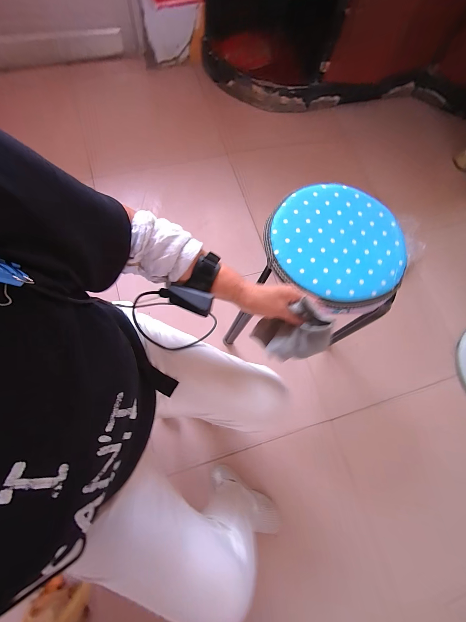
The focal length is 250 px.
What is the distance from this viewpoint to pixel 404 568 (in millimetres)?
750

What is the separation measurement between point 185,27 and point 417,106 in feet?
3.848

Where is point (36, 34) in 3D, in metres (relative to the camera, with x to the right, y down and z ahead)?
(-0.905, -1.240, 1.225)

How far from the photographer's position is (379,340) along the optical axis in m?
0.924

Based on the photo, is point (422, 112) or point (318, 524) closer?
point (318, 524)

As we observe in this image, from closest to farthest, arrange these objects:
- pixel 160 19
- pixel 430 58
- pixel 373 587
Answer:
1. pixel 373 587
2. pixel 160 19
3. pixel 430 58

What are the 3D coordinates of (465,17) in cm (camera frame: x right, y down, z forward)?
(93.7, -117.0, 121.1)

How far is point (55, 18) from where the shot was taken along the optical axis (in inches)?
47.83

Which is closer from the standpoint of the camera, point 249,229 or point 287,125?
point 249,229

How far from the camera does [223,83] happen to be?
130.7 cm

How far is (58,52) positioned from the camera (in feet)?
4.162

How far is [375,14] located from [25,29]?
4.908ft

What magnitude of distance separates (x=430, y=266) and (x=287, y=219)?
87.2 centimetres

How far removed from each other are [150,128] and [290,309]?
1.280m

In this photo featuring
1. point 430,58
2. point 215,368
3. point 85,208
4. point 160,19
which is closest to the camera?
point 85,208

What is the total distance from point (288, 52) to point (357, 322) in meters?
1.262

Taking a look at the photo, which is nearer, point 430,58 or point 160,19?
point 160,19

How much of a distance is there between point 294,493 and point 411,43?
188.1cm

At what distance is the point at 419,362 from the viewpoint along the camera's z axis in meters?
0.936

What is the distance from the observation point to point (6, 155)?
0.576ft

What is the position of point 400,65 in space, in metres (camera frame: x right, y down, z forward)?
(0.775, -1.127, 1.354)

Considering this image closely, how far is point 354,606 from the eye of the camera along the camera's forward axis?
69.3 centimetres

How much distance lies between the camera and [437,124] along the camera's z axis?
1395 mm
